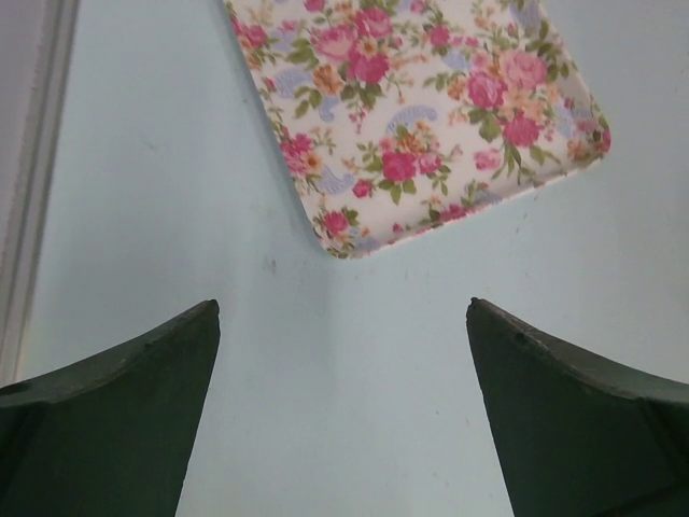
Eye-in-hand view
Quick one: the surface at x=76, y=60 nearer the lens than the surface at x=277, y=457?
no
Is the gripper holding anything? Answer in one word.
No
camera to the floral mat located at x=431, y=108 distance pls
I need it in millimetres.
305 mm
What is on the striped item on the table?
Nothing; the item is floral, not striped.
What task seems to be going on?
Unclear; perhaps approaching the flower-patterned item.
